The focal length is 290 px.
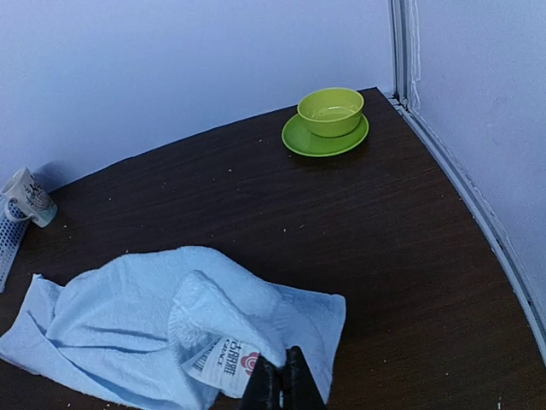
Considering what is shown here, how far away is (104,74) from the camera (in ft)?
1.59

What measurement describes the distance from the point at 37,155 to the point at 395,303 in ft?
2.81

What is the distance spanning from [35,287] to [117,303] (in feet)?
0.89

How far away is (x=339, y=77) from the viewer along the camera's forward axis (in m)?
0.55

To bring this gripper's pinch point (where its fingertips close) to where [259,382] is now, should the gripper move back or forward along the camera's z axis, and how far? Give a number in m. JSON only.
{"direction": "back", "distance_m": 0.025}

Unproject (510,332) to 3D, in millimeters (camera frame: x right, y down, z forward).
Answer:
(246, 137, 215)

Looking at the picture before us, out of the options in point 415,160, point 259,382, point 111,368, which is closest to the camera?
point 259,382

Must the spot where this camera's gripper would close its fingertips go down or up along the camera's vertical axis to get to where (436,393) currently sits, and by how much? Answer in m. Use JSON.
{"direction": "down", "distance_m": 0.127}

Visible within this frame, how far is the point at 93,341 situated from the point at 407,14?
29.08 inches

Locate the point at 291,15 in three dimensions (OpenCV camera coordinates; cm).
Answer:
(2.6, -34.3, 45.5)

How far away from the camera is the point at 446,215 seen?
332mm

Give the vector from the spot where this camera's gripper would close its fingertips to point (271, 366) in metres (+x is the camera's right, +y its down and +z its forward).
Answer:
(-0.003, -0.006, -0.016)

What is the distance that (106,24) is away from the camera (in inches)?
16.24

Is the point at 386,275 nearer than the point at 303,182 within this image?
Yes

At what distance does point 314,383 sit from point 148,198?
0.51 metres

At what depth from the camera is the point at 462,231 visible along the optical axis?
1.019ft

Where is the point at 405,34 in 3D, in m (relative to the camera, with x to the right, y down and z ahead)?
(0.246, -0.323, 0.453)

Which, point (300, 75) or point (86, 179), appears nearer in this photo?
point (300, 75)

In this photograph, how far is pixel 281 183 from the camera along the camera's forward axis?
445mm

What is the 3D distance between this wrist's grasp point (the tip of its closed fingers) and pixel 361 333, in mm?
212

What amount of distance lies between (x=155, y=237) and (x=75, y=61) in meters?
0.41

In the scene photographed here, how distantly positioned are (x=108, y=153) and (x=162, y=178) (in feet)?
0.72

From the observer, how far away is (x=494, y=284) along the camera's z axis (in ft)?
0.83

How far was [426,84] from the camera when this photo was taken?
1.558 feet

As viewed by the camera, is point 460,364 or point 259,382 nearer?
point 259,382

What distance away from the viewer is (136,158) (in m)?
0.62

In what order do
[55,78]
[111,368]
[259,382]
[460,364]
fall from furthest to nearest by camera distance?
[55,78], [111,368], [460,364], [259,382]
